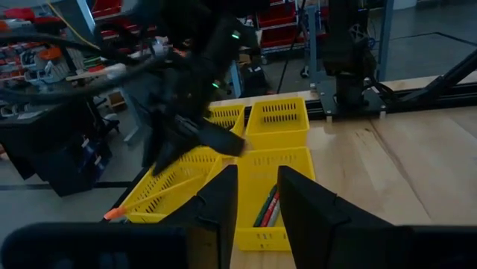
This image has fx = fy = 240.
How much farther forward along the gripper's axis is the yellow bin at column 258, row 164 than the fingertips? Roughly 25.1 centimetres.
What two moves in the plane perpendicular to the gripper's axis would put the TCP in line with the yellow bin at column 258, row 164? 1.9 centimetres right and 11.7 centimetres down.
